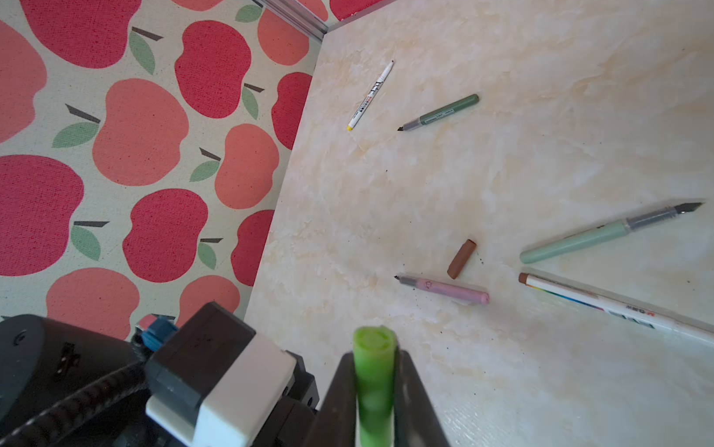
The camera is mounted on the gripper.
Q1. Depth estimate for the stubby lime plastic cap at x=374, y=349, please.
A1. roughly 8.2 centimetres

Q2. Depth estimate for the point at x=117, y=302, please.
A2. roughly 61.4 centimetres

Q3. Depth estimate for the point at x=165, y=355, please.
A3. roughly 11.4 centimetres

